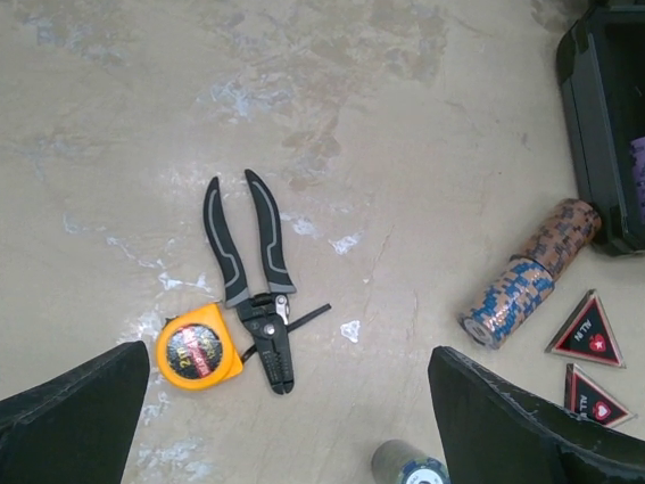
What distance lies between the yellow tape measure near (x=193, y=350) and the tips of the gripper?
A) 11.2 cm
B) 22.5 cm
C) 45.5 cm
B) 22.5 cm
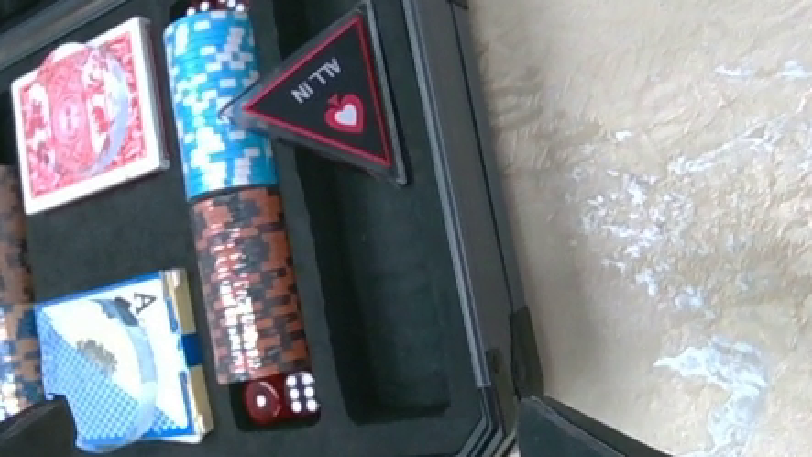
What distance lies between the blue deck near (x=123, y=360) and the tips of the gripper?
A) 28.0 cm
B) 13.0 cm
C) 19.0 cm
C) 19.0 cm
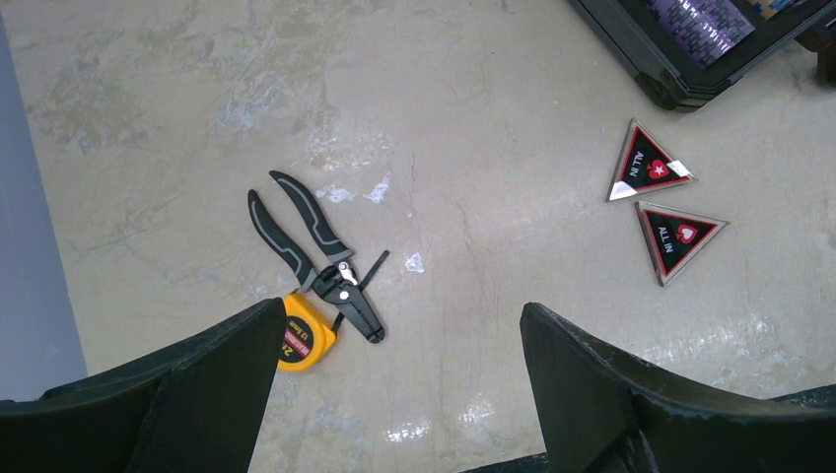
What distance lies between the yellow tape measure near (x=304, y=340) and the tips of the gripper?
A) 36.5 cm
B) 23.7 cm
B) 23.7 cm
